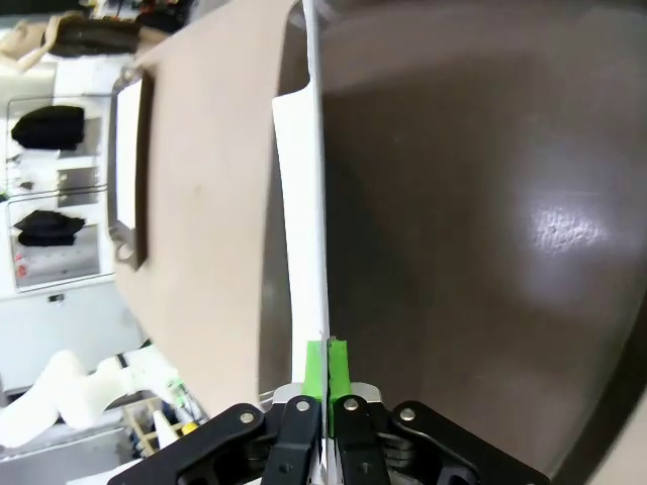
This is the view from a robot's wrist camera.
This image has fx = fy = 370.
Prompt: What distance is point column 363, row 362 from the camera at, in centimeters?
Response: About 32 cm.

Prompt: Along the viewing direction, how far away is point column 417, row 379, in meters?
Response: About 0.27 m.

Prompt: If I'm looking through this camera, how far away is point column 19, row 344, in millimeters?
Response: About 3016 mm.

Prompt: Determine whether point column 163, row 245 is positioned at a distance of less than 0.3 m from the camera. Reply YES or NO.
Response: NO.

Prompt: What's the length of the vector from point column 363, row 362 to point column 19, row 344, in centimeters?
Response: About 437 cm.

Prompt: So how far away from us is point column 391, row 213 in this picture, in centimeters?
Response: About 26 cm.

